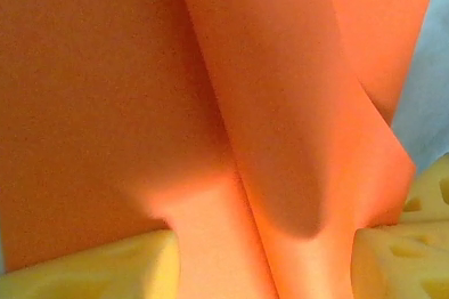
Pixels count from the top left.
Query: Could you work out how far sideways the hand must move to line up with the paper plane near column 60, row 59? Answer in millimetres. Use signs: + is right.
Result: -29
